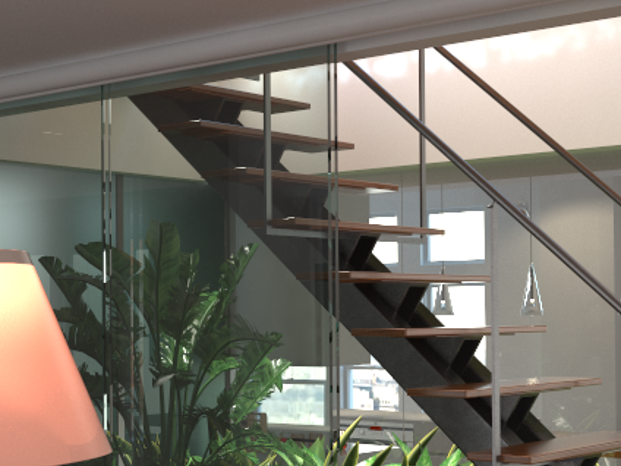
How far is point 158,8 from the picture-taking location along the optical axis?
3.37 metres

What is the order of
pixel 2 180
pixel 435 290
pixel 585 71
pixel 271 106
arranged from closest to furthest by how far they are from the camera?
pixel 271 106 < pixel 2 180 < pixel 585 71 < pixel 435 290

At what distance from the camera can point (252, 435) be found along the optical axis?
11.9 ft

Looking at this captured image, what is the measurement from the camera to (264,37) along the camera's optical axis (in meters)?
3.53

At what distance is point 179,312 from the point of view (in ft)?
12.6

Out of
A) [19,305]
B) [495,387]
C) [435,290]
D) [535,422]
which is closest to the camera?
[19,305]

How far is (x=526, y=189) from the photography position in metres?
5.95

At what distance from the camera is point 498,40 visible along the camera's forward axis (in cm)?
591

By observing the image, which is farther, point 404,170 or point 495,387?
point 404,170

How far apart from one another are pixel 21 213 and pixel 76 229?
295mm

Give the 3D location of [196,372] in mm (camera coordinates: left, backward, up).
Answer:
(330, -3788, -408)

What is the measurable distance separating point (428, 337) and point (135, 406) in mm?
917

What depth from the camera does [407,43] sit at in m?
3.43

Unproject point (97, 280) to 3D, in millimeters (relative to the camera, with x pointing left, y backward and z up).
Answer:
(666, -4091, -150)

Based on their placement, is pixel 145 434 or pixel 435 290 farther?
pixel 435 290

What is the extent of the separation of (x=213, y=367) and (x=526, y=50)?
2696mm

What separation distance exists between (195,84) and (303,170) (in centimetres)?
51

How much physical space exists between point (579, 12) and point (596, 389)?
9.58ft

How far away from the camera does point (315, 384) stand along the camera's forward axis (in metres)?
3.49

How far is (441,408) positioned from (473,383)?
0.40ft

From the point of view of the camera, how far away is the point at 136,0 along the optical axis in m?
3.29

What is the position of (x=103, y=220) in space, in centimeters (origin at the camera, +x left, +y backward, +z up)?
(65, -409, 4)
